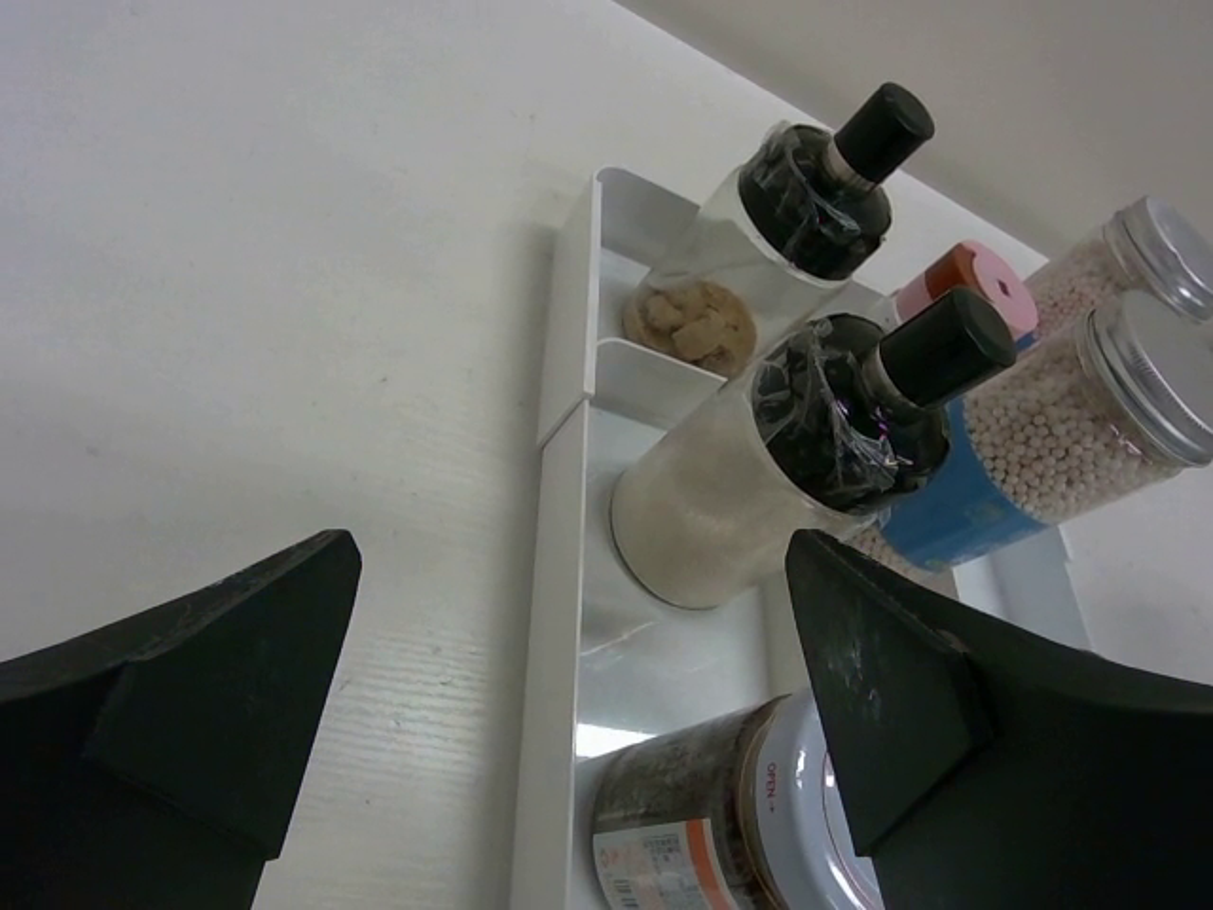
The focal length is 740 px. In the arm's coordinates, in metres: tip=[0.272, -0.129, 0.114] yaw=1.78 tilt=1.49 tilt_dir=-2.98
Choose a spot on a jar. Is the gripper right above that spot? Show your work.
Jar: pixel (1147, 251)
Spot straight below the gripper: (414, 687)
Error right in the picture: about 0.232 m
Error up in the picture: about 0.167 m
Picture right, in the arm's axes = (cos(yaw), sin(yaw)) = (cos(1.78), sin(1.78)) = (-0.208, 0.978)
Picture up, in the arm's axes = (-sin(yaw), cos(yaw)) = (-0.978, -0.208)
Move = error right * picture right + error up * picture up = 0.232 * (-0.208, 0.978) + 0.167 * (-0.978, -0.208) = (-0.212, 0.192) m
New position = tip + move = (0.272, -0.129) + (-0.212, 0.192) = (0.060, 0.063) m
Length of the move = sqrt((-0.212)^2 + 0.192^2) = 0.286 m
Lined up (within 0.02 m)? 0.286 >= 0.02, so no
